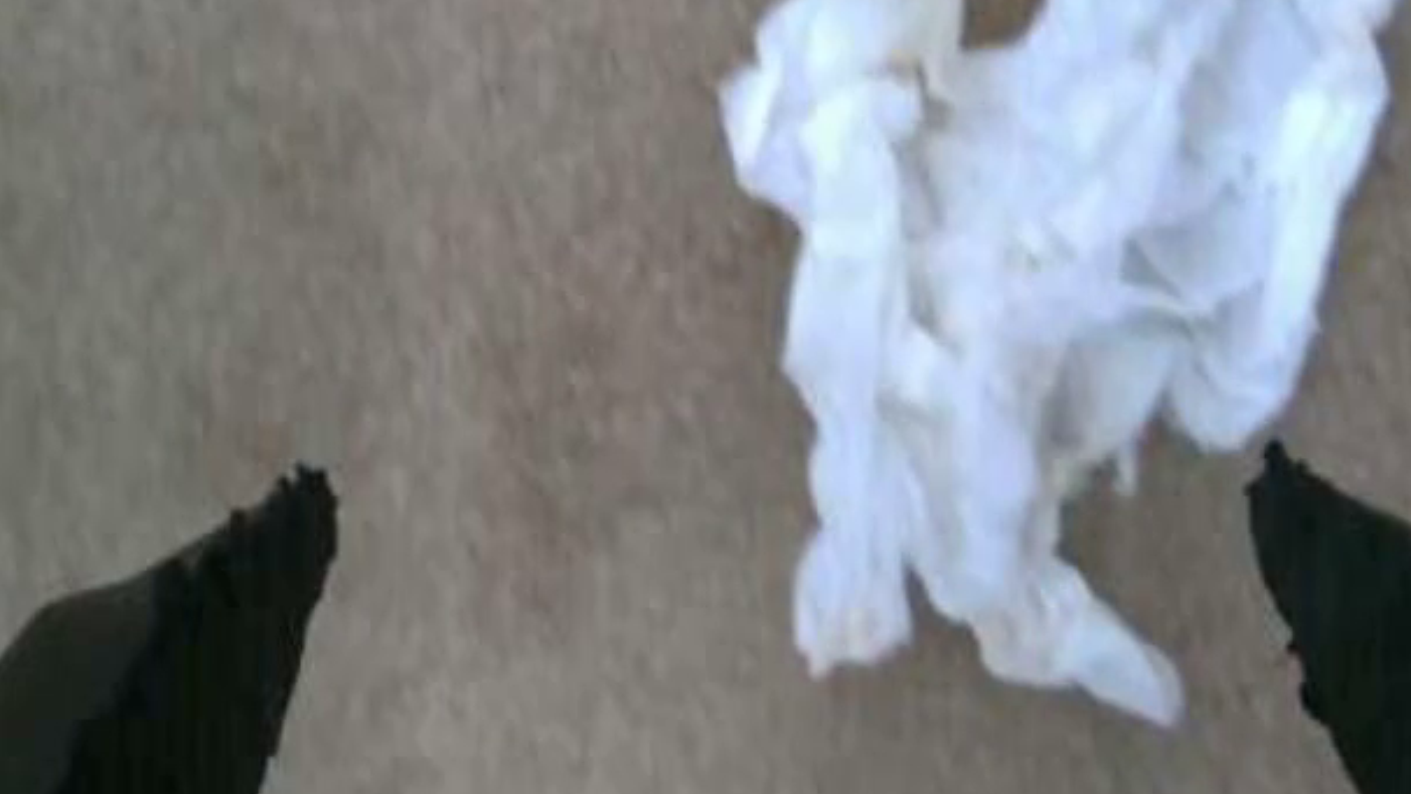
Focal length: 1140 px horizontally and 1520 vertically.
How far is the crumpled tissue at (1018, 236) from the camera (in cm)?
15.1
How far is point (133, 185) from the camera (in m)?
0.208
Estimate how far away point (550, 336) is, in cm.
19.2
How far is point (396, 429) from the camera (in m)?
0.199
